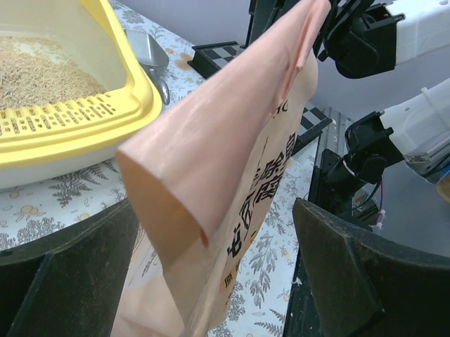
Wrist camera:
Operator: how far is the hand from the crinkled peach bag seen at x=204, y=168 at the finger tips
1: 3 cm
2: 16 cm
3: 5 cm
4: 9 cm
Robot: 4
